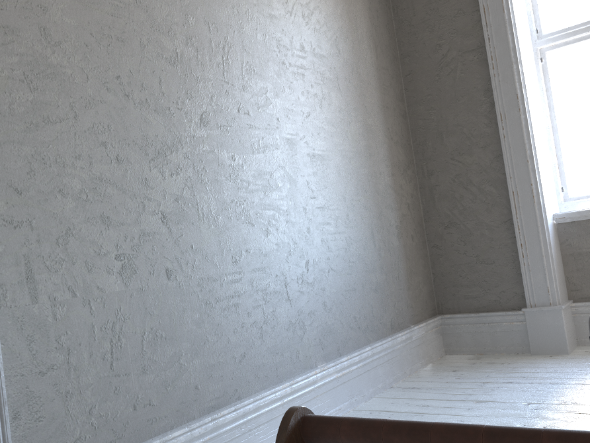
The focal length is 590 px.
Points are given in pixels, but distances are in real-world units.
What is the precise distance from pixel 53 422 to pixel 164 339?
507mm

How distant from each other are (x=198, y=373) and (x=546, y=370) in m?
2.13

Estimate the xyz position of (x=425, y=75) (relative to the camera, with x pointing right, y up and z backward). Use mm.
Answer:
(955, 1068, -4253)

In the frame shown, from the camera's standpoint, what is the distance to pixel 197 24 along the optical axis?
267 cm

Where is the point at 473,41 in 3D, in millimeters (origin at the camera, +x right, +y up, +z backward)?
(1243, 1250, -4034)

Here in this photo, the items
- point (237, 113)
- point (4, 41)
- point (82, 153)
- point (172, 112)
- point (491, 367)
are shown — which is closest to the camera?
point (4, 41)

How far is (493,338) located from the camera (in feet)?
13.2

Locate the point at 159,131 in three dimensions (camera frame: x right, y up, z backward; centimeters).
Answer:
(-55, 37, -240)

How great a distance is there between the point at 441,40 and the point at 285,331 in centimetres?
251

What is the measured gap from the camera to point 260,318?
2729mm

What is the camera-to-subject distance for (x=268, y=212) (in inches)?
114

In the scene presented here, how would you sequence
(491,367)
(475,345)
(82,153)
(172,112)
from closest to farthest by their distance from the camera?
(82,153) < (172,112) < (491,367) < (475,345)

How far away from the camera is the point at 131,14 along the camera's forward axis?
2369 millimetres

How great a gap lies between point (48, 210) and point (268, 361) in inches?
48.8

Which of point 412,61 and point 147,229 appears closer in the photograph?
point 147,229

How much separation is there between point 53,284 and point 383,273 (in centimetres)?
224

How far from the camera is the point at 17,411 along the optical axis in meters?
1.79

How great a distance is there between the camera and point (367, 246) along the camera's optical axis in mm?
3606

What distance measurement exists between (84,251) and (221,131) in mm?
913

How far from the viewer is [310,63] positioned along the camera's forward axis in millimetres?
3384

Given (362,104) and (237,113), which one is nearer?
(237,113)

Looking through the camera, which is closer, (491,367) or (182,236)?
(182,236)

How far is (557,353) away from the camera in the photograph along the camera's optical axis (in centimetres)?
374
